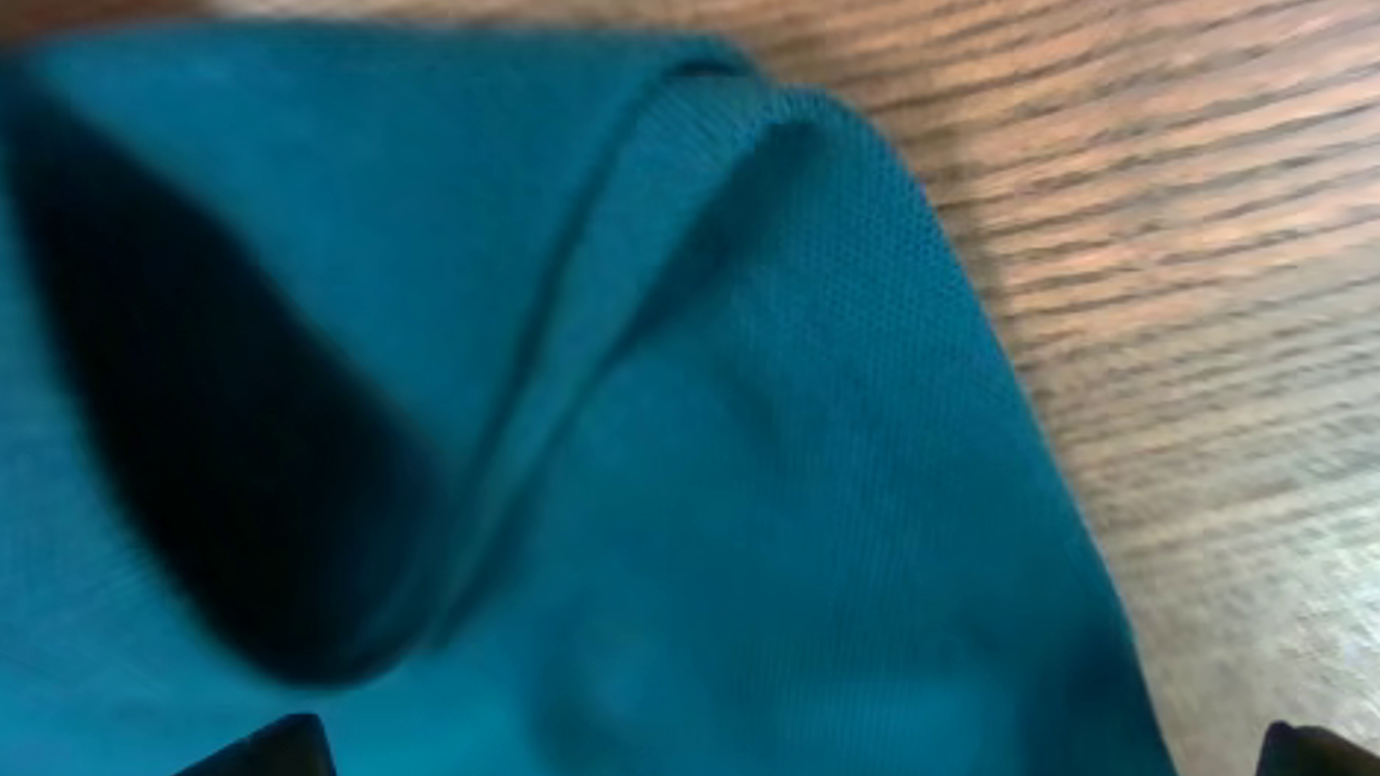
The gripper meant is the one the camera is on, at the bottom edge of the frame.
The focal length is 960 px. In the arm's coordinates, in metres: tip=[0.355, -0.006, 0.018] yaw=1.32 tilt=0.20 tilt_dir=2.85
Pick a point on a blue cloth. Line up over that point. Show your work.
Blue cloth: at (647, 567)
Spot straight below the gripper: (814, 632)
Offset right in the picture ≈ -0.021 m
Offset up in the picture ≈ 0.008 m
Picture right, in the arm's axes = (cos(yaw), sin(yaw)) = (cos(1.32), sin(1.32)) = (0.248, 0.969)
Picture up, in the arm's axes = (-sin(yaw), cos(yaw)) = (-0.969, 0.248)
Move = offset right * picture right + offset up * picture up = -0.021 * (0.248, 0.969) + 0.008 * (-0.969, 0.248) = (-0.013, -0.018) m
New position = tip + move = (0.355, -0.006) + (-0.013, -0.018) = (0.342, -0.024) m
Distance to move = sqrt((-0.013)^2 + (-0.018)^2) = 0.022 m
Lined up to begin with (within 0.02 m)? 0.022 >= 0.02, so no
